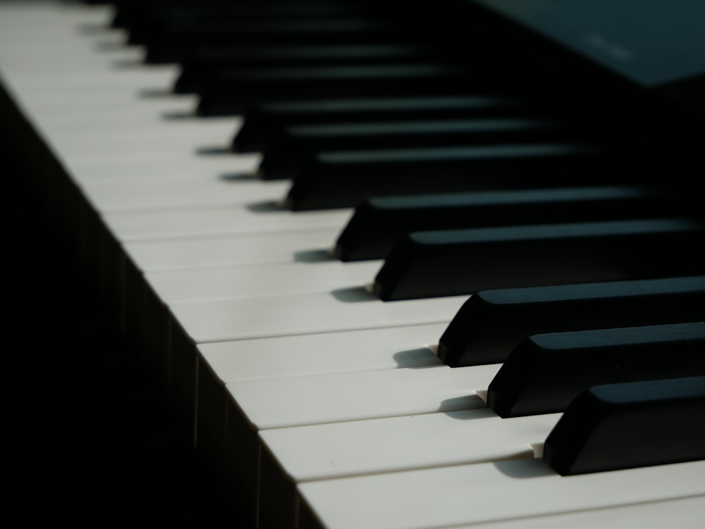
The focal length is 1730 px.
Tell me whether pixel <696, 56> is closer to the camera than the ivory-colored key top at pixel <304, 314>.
No.
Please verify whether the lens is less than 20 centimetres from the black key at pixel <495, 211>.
No.
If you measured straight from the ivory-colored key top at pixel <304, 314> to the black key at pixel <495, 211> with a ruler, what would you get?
Approx. 65 millimetres.
